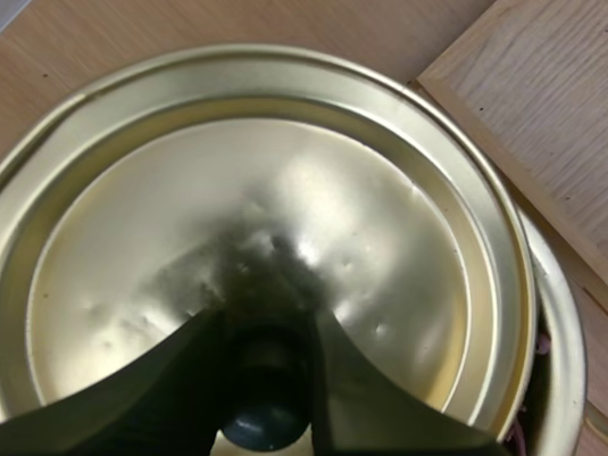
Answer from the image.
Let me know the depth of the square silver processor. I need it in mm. There isn't a square silver processor in this view.
Which is the more faraway one, the black knob or pixel column 22, row 130? Pixel column 22, row 130
Need depth of pixel column 361, row 22 from the camera. I need it in mm. 202 mm
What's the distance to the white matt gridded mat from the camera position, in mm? I'd need a view that shows the white matt gridded mat, and this one doesn't.
Are the camera and pixel column 311, row 31 less than 100 mm apart? Nope
